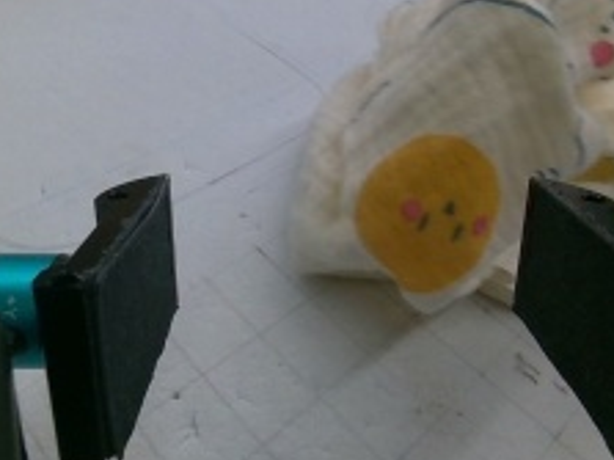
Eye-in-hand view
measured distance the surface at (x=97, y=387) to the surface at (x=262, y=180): 6 inches
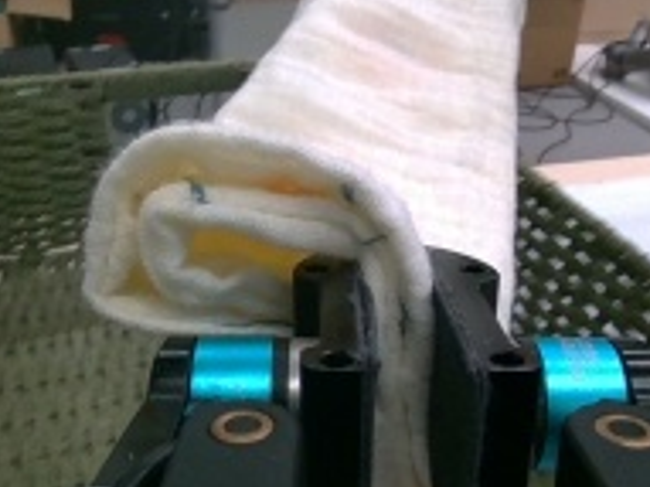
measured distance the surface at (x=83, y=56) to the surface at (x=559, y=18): 64 inches
